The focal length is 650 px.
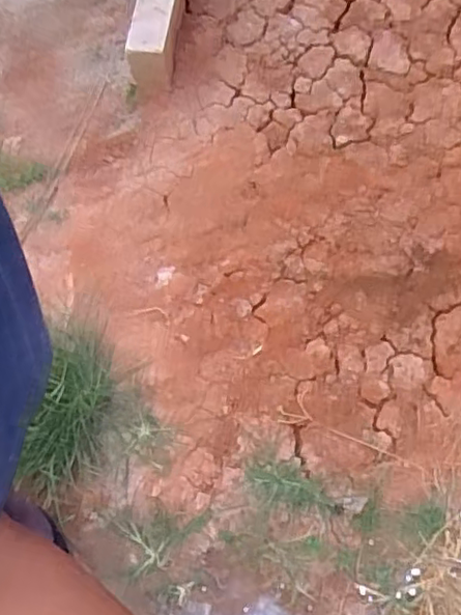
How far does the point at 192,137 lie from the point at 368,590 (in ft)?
3.78

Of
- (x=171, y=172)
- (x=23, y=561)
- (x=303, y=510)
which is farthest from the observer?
(x=171, y=172)

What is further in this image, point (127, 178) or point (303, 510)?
point (127, 178)

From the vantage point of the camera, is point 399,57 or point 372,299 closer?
point 372,299

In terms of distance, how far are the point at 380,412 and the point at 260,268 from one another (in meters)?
0.43

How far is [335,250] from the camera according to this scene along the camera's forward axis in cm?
156.7

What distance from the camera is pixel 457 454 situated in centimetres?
142.7

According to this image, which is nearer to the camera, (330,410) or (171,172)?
(330,410)

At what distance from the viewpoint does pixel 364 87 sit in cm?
174.2

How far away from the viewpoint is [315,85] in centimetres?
173.7

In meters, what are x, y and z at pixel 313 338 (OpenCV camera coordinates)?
(0.186, 0.072, 1.476)

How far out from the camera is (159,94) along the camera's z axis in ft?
5.52

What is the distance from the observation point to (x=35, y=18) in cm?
179.6

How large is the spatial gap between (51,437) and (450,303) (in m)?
0.95

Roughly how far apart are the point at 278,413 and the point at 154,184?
658mm

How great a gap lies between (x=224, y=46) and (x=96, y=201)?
21.92 inches

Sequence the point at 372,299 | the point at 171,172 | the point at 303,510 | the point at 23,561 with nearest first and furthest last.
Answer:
the point at 23,561 < the point at 303,510 < the point at 372,299 < the point at 171,172

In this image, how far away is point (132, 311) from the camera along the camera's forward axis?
5.001 ft

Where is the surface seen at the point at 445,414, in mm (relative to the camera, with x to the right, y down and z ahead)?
(478, 238, 1456)

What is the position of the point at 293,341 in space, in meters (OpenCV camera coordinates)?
(0.142, 0.079, 1.479)

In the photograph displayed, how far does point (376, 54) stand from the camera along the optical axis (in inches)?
69.54

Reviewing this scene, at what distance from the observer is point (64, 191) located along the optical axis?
1646 millimetres

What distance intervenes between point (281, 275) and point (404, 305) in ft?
0.96
